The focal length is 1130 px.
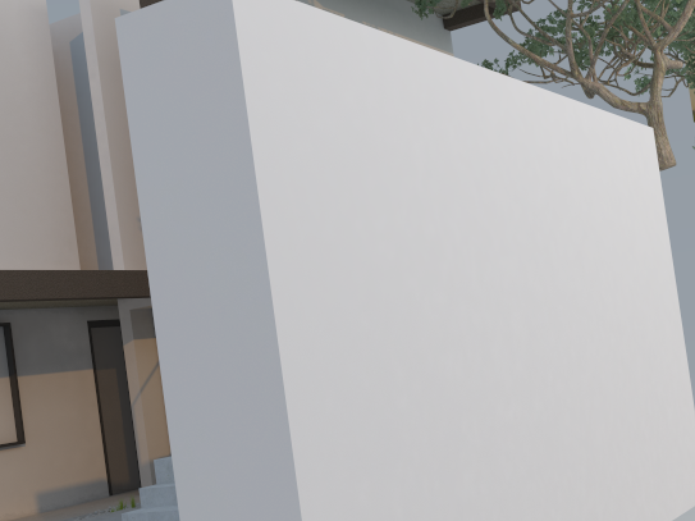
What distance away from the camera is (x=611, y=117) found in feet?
21.1

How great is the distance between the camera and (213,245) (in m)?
3.61

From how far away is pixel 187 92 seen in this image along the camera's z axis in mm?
3674

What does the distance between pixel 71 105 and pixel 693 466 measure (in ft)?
32.3

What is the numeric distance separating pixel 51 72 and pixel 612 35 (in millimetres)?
6626

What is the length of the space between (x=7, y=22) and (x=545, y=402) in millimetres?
9783

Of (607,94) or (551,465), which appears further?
(607,94)

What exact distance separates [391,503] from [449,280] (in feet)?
3.32

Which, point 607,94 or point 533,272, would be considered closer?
point 533,272

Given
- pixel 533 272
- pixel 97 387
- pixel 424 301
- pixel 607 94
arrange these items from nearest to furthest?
1. pixel 424 301
2. pixel 533 272
3. pixel 607 94
4. pixel 97 387

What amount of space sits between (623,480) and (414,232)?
2226 mm

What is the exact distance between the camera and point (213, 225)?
362cm

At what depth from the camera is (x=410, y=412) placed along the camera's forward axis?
405cm

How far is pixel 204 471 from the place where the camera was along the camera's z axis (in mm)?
3630

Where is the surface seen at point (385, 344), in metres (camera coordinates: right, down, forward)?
(0.14, 0.30, 3.99)

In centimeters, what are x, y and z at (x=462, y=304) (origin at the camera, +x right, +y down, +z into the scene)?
(46, 18, 453)

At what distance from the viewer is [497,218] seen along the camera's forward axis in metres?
4.94

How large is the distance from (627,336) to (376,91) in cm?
257

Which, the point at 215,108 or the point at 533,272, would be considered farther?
the point at 533,272

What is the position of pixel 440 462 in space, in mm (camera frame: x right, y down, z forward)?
(349, 755, 4176)

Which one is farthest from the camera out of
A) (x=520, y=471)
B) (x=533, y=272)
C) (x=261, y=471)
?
(x=533, y=272)

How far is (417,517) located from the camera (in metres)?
3.98

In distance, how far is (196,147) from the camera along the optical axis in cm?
365
